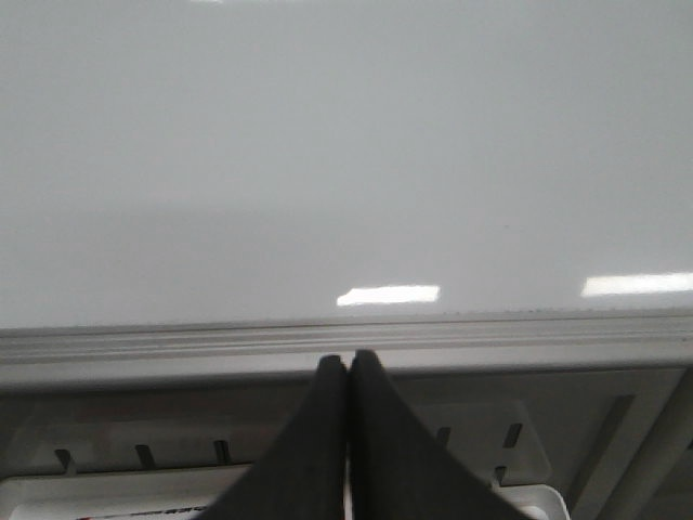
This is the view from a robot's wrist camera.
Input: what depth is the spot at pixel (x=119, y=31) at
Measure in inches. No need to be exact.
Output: approximately 7 in
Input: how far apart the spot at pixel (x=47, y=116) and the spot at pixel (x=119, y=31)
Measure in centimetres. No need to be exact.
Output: approximately 4 cm
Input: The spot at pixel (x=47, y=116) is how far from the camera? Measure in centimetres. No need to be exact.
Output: approximately 19 cm
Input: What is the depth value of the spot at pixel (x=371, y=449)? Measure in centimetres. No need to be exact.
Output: approximately 8 cm
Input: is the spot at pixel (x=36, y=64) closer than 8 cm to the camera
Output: no
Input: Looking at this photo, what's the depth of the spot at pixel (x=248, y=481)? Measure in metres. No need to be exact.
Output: approximately 0.07 m
